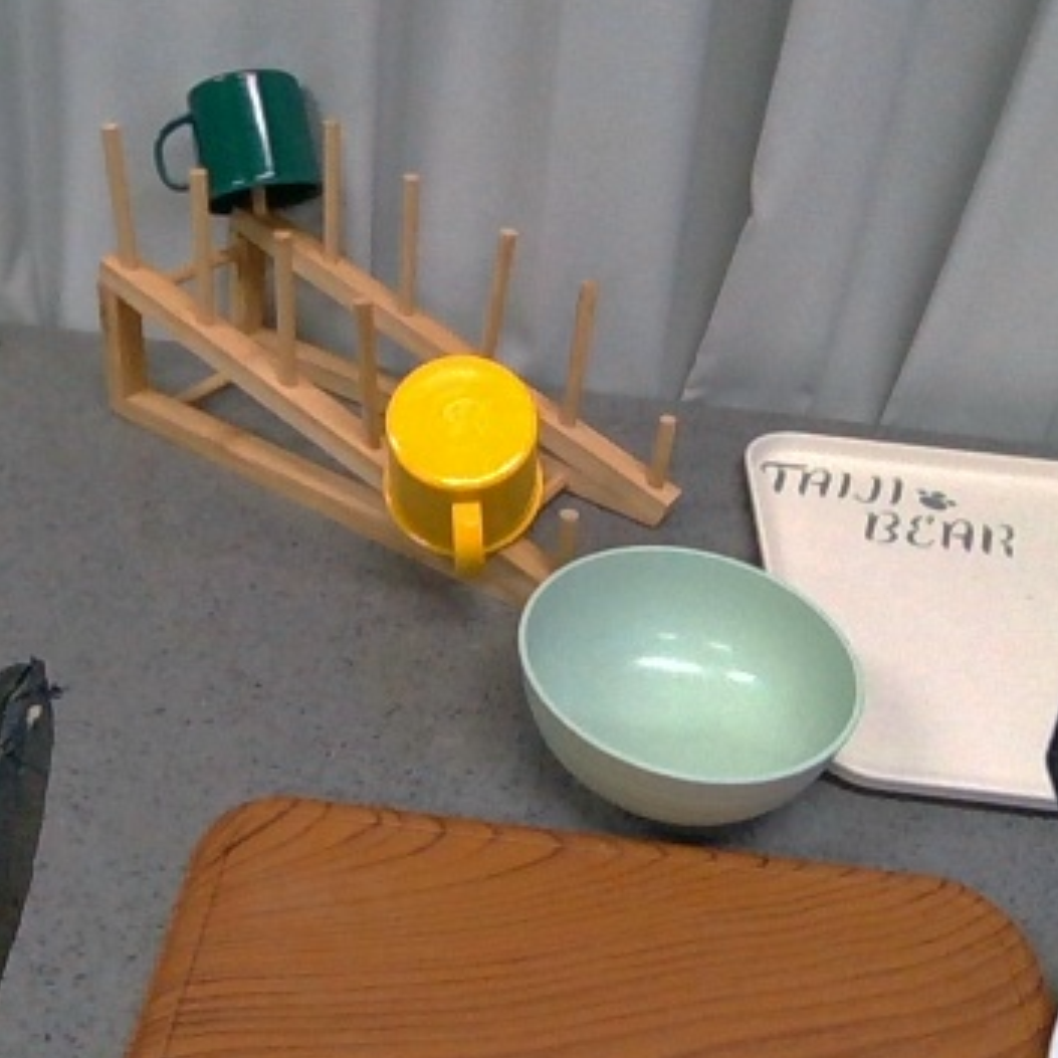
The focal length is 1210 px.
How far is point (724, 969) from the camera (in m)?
0.415
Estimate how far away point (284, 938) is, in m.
0.412
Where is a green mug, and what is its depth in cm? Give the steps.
Location: (251, 131)
Opposite edges: (232, 74), (240, 209)
Apparent span = √((240 − 232)² + (209 − 74)²) = 135 px
Physical span ≈ 7.7 cm
Distance = focal length × physical span ÷ apparent span = 1210 × 7.7 ÷ 135 = 69.0 cm
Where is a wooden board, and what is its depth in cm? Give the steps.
Location: (565, 1014)
Opposite edges: (149, 996), (1047, 996)
Apparent span = 1047 − 149 = 898 px
Physical span ≈ 30.7 cm
Distance = focal length × physical span ÷ apparent span = 1210 × 30.7 ÷ 898 = 41.4 cm
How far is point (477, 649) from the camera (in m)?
0.563
